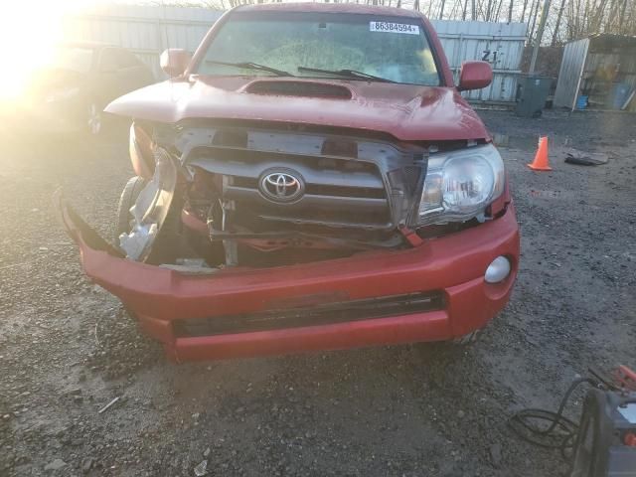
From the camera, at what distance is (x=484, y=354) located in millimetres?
2578

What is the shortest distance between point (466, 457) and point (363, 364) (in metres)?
0.72

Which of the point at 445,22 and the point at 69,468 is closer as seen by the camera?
the point at 69,468

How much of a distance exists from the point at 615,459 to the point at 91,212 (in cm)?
469

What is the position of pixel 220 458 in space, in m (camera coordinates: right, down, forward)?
(-0.41, 0.92, 1.88)

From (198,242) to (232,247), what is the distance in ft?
0.77

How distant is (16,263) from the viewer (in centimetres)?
343

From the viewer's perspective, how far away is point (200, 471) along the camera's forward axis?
182 cm

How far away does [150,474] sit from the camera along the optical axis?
1796 millimetres

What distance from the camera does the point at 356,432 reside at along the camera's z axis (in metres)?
2.03

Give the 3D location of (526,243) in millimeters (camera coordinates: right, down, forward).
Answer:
(1932, 51, 4188)

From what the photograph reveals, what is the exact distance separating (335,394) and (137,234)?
1232 millimetres

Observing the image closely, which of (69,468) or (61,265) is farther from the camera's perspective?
(61,265)

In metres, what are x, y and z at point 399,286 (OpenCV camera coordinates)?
(0.32, 0.19, 1.76)

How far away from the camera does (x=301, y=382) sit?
232cm

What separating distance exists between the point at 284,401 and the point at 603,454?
131 cm

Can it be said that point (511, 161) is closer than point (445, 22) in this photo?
Yes

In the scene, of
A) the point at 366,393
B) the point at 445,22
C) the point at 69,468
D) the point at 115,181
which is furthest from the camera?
the point at 445,22

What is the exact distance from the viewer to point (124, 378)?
7.63 ft

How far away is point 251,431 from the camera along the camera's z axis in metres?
2.01

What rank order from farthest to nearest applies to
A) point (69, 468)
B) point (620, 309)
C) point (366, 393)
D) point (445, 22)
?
point (445, 22)
point (620, 309)
point (366, 393)
point (69, 468)

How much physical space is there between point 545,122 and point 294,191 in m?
13.9

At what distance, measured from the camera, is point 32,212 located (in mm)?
4527
